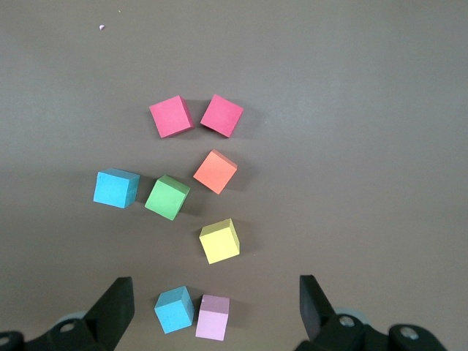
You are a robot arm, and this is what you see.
side offset from the gripper to the red foam cube at (171,113) ... 10.2 cm left
the blue block at (115,184) gripper-relative location ... 21.1 cm left / 0.2 cm up / 37.0 cm forward
Vertical direction from the tool axis to the red foam cube at (171,113) in wrist view ... up
remaining stroke from the gripper tips to the red foam cube at (171,113) ... 36.5 cm
